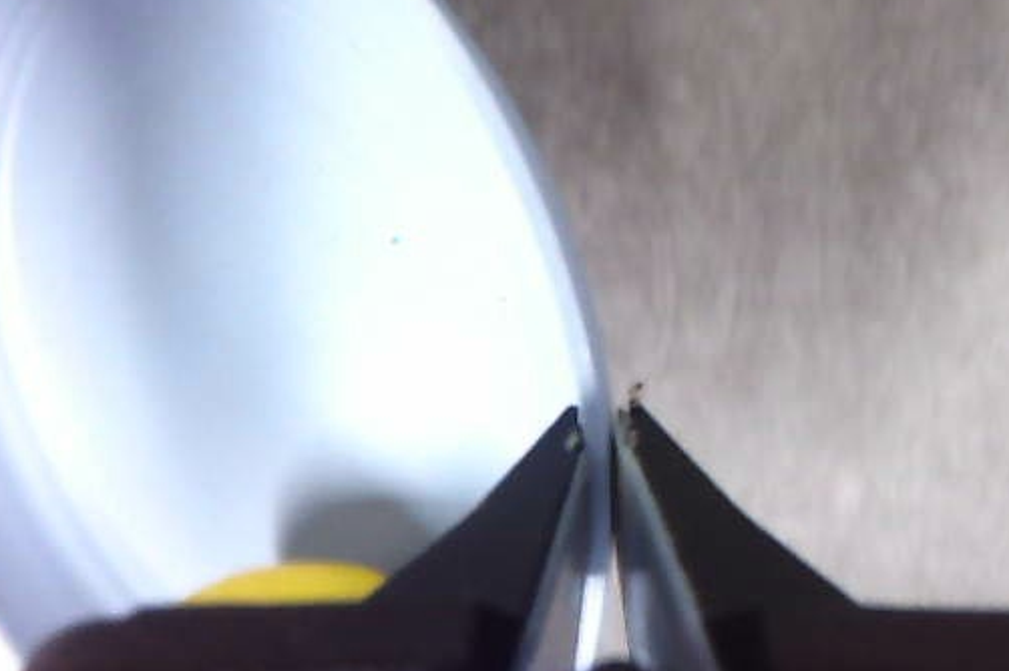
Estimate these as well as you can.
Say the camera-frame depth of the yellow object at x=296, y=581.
176 millimeters or so.
